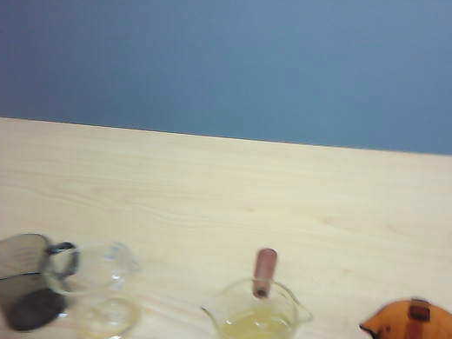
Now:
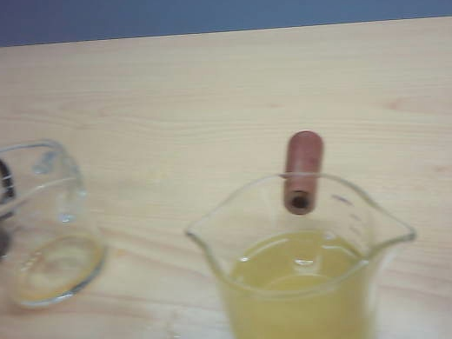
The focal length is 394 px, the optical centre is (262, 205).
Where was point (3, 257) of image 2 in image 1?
[73, 310]
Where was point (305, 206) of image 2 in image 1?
[264, 295]
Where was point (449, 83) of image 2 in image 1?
[365, 207]
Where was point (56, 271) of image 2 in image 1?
[107, 320]
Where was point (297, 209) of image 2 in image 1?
[260, 296]
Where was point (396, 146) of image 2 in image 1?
[325, 252]
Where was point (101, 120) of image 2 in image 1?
[125, 207]
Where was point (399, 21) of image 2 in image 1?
[343, 148]
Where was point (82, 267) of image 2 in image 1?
[124, 319]
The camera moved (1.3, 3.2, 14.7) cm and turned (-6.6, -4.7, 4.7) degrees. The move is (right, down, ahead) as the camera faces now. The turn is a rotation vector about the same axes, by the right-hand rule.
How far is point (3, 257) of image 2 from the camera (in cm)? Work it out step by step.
Same point in image 1: (73, 310)
Lens distortion: small
Without the rotation = (73, 310) rotated by (6.6, 4.7, -4.7) degrees = (122, 273)
Parallax in x = 122 − 3 = 119 px
Pixels from centre = 122 − 262 = -140 px
Depth = (focal length × move right − pixels from centre × move ahead) / parallax = (394 × 1.3 − (-140) × 14.7) / 119 = (512.2 − (-2058)) / 119 = 2570.2 / 119 = 21.6 cm
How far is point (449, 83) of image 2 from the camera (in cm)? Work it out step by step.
Same point in image 1: (365, 207)
Lens distortion: small
Without the rotation = (365, 207) rotated by (6.6, 4.7, -4.7) degrees = (399, 151)
Parallax in y = 151 − 83 = 68 px
Pixels from centre = 151 − 205 = -54 px
Depth = (focal length × move down − pixels from centre × move ahead) / parallax = (394 × 3.2 − (-54) × 14.7) / 68 = (1260.8 − (-793.8)) / 68 = 2054.6 / 68 = 30.2 cm
